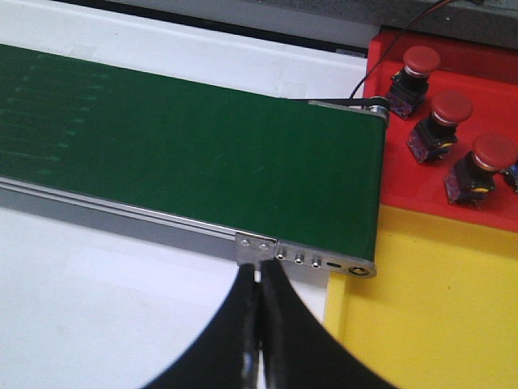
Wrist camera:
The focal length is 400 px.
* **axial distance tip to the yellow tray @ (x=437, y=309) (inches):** 8
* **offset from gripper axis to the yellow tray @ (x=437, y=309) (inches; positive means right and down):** (6, 6)
